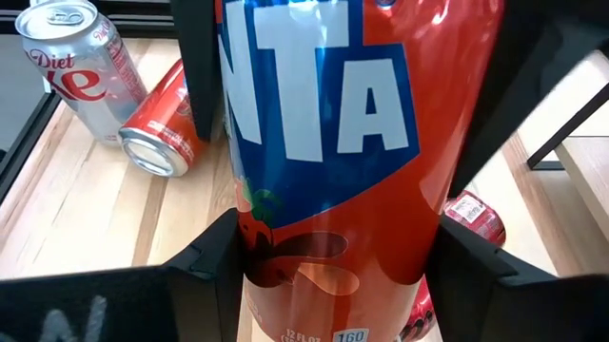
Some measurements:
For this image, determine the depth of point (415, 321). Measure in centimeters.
Point (415, 321) appears at a camera distance of 19.0 cm.
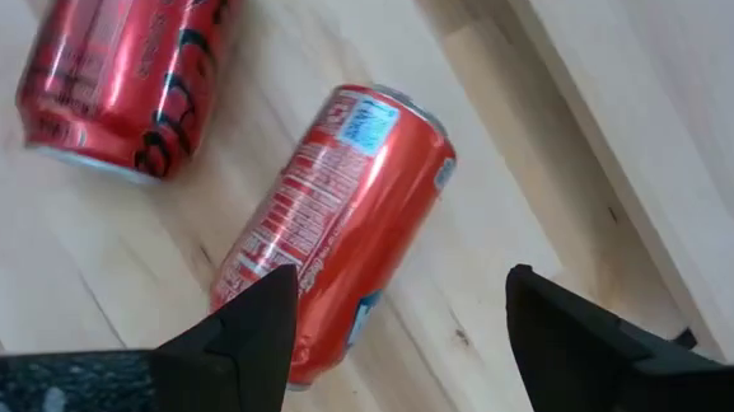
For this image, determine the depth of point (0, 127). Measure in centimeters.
Point (0, 127) appears at a camera distance of 19.1 cm.
